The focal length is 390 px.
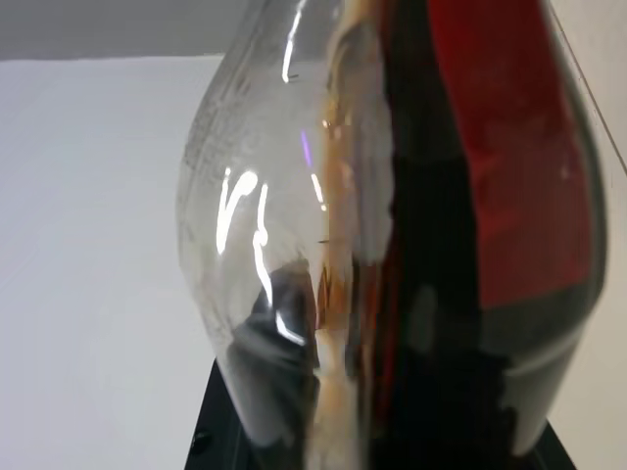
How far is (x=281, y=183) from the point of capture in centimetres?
22.4

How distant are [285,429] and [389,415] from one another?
0.74 inches

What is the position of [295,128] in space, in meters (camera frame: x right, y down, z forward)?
(-0.010, -0.065, 0.223)

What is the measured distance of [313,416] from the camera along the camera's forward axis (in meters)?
0.071

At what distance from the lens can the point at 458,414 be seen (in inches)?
2.66

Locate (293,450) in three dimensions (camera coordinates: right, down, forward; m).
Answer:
(-0.003, 0.037, 0.067)

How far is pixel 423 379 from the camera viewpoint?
0.238 ft

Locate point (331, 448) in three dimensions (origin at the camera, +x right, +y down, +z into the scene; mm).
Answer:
(4, 37, 68)

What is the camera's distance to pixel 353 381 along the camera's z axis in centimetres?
7.5

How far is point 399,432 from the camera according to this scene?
63 mm

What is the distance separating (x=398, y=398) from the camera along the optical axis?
68 millimetres

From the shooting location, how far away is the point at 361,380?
0.075m

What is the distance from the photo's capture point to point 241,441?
6.2 centimetres
